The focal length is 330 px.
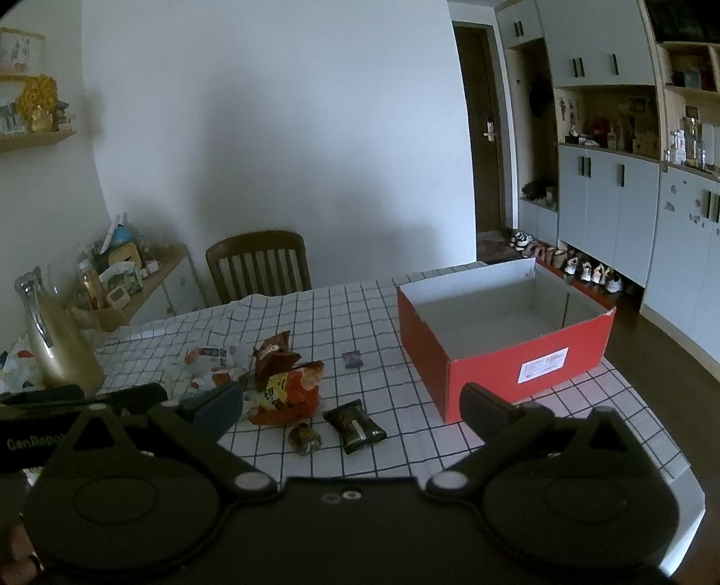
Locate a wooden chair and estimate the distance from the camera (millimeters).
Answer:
(259,266), 1369 millimeters

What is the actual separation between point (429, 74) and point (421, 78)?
0.043 metres

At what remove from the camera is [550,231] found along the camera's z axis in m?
2.439

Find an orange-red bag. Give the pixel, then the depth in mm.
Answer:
(288, 394), 403 mm

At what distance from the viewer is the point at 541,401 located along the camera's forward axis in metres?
0.393

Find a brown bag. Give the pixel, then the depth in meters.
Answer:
[273, 353], 0.519 meters

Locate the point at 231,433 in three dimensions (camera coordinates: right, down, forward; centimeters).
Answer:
(-17.4, 18.1, 43.4)

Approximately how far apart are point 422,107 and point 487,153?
198.5cm

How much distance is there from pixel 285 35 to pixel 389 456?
1409 mm

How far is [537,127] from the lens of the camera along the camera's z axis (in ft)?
8.089

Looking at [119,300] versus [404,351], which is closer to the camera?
[404,351]

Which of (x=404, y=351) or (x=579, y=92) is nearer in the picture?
(x=404, y=351)

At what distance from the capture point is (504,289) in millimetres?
562

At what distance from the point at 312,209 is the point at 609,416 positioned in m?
1.346

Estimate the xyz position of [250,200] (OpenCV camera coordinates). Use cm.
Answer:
(-41.8, -43.4, 127.0)

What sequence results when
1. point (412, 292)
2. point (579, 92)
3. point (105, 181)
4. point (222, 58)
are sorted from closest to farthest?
point (412, 292)
point (222, 58)
point (105, 181)
point (579, 92)

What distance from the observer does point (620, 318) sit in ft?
5.218

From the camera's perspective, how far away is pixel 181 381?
555 mm

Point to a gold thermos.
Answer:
(59, 342)

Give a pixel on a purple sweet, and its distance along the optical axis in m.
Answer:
(352,359), 0.545 m

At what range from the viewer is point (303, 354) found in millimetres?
585

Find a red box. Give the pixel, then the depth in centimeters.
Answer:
(504, 374), 36.9 centimeters

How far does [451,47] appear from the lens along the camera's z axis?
104.5 cm
